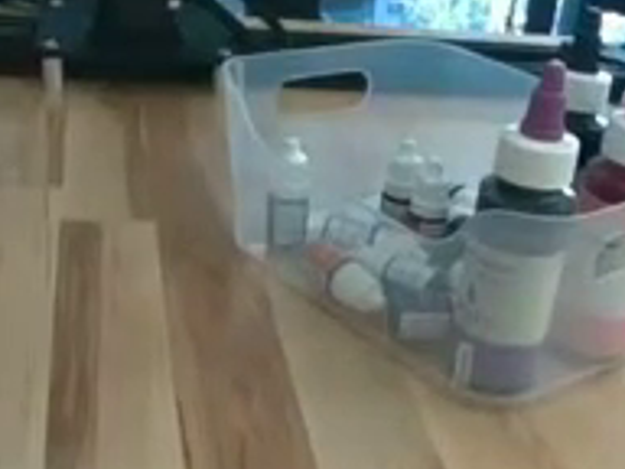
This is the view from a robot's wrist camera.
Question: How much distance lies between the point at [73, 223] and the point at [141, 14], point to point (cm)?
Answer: 23.8cm.

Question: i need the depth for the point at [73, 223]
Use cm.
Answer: 49.6cm.

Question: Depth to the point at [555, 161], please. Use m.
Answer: 0.354m.

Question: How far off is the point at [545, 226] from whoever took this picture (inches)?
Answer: 14.0in.

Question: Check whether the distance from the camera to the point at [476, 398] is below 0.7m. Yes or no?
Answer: Yes.

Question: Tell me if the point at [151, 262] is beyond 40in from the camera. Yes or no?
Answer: No.

